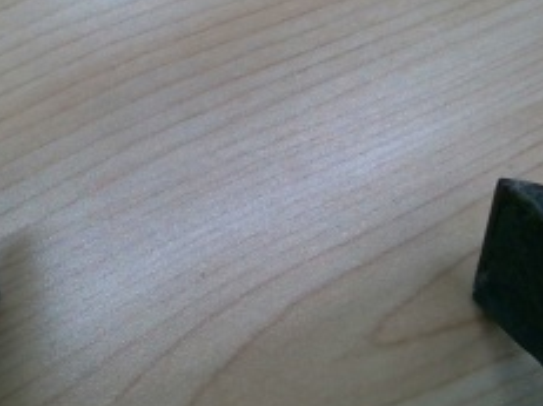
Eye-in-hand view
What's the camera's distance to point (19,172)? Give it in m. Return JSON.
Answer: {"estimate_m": 0.100}
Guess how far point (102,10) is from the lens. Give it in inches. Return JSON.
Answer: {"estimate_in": 4.7}
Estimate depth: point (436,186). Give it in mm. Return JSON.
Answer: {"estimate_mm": 113}
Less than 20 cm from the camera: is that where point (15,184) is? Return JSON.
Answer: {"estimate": true}
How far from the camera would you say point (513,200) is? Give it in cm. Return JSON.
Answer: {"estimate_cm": 8.3}
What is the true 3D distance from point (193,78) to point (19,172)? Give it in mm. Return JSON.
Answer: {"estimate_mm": 44}
